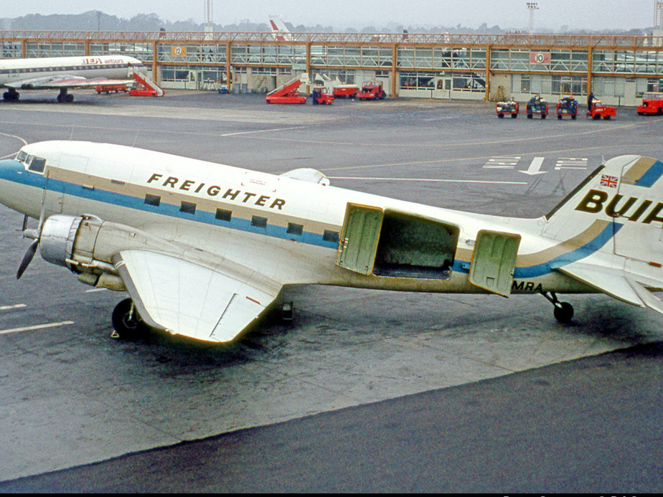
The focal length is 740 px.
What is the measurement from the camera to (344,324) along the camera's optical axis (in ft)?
73.8

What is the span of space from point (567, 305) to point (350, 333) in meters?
6.64

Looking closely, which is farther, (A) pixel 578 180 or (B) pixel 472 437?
(A) pixel 578 180

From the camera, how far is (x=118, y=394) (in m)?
17.3

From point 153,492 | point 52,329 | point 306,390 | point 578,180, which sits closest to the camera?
point 153,492

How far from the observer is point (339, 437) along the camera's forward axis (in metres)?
15.4

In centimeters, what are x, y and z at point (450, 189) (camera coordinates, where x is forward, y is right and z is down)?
(4321, 695, -344)

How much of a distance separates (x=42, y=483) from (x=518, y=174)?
4063 centimetres

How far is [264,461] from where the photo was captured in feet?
47.3

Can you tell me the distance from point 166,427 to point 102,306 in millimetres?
9118

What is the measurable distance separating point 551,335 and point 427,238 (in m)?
4.88

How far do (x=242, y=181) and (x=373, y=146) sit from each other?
39.9 metres

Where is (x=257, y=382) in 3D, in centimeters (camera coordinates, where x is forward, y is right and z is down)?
(1811, -180, 329)

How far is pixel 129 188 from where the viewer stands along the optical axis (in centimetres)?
2272

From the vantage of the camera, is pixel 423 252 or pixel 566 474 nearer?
pixel 566 474

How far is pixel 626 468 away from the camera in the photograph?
14.2m

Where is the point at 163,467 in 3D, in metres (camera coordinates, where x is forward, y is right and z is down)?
(14.18, -3.22, 4.20)

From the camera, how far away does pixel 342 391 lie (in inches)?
697

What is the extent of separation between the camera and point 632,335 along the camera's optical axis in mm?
21279

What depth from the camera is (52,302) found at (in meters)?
23.9

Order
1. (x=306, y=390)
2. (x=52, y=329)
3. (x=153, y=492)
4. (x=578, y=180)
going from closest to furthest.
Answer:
(x=153, y=492), (x=306, y=390), (x=52, y=329), (x=578, y=180)

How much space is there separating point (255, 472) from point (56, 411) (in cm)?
529
